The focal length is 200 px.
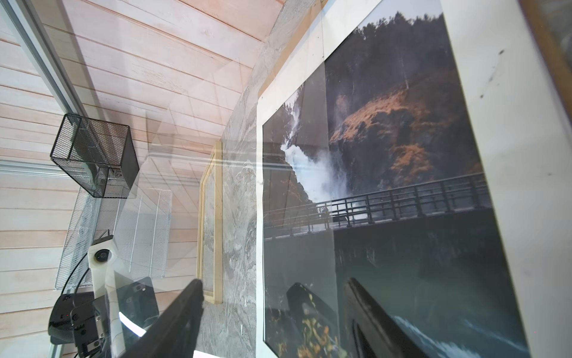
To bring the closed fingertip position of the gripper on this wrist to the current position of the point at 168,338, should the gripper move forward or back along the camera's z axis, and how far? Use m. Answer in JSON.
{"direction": "back", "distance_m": 0.031}

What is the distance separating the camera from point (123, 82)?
18.54 inches

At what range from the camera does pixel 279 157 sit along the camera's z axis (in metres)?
0.29

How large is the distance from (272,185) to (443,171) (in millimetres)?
210

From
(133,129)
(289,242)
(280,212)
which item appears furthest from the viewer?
(133,129)

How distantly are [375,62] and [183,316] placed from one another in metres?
0.20

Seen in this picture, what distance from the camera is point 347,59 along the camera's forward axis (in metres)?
0.19

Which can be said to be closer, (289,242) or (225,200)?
(289,242)

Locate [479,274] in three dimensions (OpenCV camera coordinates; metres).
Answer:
(0.102, 0.045, 0.097)

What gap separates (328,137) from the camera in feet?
0.66

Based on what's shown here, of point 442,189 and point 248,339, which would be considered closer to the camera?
point 442,189

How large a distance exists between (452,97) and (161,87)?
0.55 metres

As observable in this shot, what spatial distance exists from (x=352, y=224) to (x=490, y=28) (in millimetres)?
134

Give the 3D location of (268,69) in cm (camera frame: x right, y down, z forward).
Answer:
(-0.7, -18.2, 36.5)

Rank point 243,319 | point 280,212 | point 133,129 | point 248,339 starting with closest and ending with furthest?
point 280,212 → point 248,339 → point 243,319 → point 133,129

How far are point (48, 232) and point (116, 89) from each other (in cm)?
65.5

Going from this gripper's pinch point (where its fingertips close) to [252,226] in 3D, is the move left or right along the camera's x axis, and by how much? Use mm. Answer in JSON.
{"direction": "left", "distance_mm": 34}

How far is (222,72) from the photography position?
452 mm

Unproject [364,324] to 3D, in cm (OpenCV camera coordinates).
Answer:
(3.4, 5.1, 7.3)

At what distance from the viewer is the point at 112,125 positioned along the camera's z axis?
513 mm

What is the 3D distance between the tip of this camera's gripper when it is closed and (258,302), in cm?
24.5

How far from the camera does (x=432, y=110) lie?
0.402ft

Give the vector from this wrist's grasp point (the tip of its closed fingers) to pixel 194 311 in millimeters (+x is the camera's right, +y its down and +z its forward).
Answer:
(-31, 2, -11)

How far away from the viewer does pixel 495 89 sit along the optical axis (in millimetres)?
98

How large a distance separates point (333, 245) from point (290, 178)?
10.0 centimetres

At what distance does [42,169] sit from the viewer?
77.2cm

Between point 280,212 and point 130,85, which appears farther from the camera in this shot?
point 130,85
